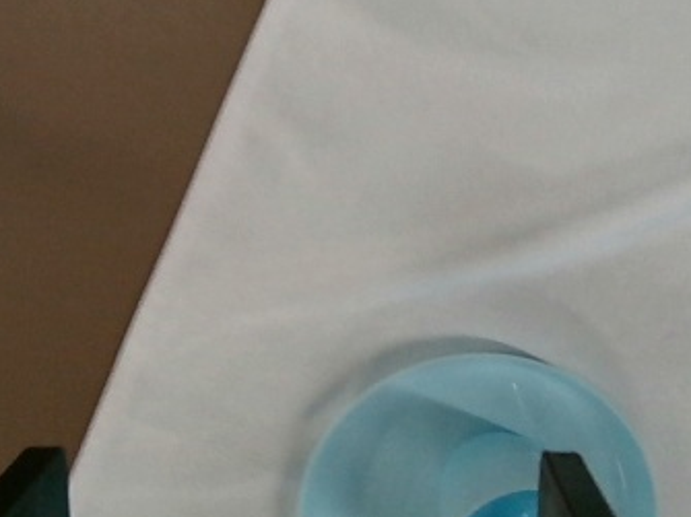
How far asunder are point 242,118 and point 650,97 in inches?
8.01

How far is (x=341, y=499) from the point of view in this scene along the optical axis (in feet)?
1.414

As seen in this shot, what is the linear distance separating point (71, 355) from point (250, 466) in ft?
0.363

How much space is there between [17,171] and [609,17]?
30.5 centimetres

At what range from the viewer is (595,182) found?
40.0 cm

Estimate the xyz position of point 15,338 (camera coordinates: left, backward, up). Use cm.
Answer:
(17.1, -42.0, -4.1)

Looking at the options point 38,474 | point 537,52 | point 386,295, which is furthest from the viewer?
point 386,295

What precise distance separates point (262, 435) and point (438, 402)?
0.307ft

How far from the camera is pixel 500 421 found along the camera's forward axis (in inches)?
16.61

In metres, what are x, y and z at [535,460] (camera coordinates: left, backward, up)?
(-0.095, -0.406, -0.100)

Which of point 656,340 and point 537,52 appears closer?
point 537,52

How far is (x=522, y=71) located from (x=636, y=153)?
71 millimetres

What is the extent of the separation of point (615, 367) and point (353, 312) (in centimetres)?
14.0

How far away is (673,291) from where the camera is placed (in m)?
0.412

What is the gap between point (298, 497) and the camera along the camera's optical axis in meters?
0.434

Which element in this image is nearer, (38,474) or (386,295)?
(38,474)

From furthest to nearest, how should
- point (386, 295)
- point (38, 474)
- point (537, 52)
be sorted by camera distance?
point (386, 295) → point (537, 52) → point (38, 474)

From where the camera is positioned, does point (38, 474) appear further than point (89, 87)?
No

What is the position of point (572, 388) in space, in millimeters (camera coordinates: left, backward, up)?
(-118, -419, -67)

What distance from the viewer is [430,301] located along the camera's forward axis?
1.355ft

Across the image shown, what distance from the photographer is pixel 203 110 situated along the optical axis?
39.4 centimetres

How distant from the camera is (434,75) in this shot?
38.9 centimetres

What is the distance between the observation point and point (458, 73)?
0.389 metres
